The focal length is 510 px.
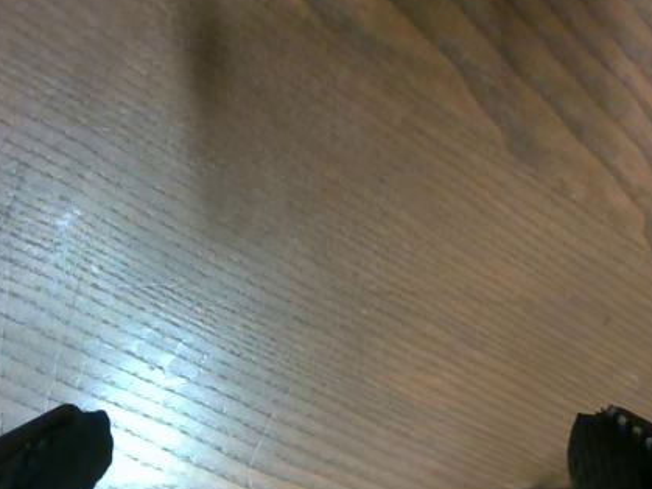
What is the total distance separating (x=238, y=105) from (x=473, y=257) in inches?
4.28

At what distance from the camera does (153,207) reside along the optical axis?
177 mm

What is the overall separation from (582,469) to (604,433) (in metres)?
0.01

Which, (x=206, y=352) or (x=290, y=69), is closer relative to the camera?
(x=290, y=69)

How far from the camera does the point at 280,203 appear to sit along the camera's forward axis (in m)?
0.18

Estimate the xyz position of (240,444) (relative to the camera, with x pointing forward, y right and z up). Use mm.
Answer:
(209, -35, -83)

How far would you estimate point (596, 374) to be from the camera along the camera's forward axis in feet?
0.77

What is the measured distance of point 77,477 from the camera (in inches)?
3.68

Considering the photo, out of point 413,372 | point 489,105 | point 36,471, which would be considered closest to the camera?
point 36,471

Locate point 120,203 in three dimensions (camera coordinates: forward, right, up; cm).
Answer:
(17.4, -7.0, 1.4)

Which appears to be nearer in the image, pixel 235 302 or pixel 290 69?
pixel 290 69

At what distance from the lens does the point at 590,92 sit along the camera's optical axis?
0.19 m

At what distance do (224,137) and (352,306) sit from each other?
3.15 inches

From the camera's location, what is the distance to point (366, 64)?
0.17m

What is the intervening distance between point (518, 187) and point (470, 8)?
6.9 centimetres

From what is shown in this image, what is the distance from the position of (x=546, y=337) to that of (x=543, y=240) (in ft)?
0.15

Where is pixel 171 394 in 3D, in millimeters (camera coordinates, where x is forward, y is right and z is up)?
(198, -60, -59)

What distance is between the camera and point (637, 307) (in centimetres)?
22.7

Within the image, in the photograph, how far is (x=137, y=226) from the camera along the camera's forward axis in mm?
177

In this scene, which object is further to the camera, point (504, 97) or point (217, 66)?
point (504, 97)

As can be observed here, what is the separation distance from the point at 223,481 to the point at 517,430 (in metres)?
0.14

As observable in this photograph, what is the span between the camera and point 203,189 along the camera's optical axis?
0.18m

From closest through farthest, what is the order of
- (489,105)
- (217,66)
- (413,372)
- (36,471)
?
1. (36,471)
2. (217,66)
3. (489,105)
4. (413,372)
